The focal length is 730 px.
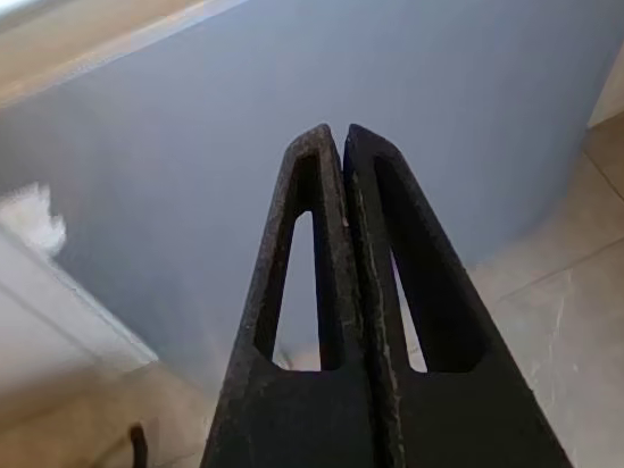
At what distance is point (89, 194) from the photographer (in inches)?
22.64

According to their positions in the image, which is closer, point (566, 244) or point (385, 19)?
point (385, 19)

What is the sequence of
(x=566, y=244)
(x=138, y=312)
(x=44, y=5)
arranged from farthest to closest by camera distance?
1. (x=566, y=244)
2. (x=138, y=312)
3. (x=44, y=5)

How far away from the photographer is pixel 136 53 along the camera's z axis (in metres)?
0.47

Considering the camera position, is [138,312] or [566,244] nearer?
[138,312]

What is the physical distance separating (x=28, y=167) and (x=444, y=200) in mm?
543

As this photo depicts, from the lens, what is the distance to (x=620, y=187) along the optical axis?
4.095ft

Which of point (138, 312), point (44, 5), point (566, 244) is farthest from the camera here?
point (566, 244)

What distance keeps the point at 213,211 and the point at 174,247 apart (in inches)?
2.21

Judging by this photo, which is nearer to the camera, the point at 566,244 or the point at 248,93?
the point at 248,93

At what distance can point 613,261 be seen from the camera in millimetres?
1199

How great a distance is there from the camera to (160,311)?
2.639 feet

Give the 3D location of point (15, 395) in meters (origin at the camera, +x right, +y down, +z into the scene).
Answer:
(-0.422, 0.228, 1.048)

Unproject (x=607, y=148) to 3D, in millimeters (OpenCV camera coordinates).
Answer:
(503, -149, 1277)

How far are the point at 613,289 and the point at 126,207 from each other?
2.794ft

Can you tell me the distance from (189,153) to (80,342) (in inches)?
20.51

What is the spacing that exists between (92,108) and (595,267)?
933mm

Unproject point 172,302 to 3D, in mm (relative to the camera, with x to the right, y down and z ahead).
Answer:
(-152, 73, 802)

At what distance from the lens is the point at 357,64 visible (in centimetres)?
59.4

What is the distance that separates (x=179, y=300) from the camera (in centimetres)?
80.2

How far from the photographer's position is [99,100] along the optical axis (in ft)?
1.60

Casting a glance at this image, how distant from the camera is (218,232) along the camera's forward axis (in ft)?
2.36

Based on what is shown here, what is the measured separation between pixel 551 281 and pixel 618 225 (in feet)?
0.49
